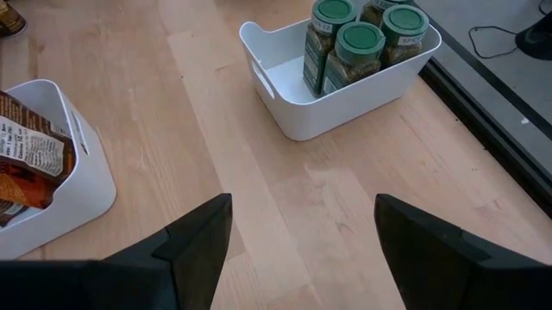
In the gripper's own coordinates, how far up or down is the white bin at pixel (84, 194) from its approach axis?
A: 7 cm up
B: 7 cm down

B

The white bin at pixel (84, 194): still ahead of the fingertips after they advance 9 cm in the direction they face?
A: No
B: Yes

B

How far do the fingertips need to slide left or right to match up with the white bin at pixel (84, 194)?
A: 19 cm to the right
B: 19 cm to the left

B

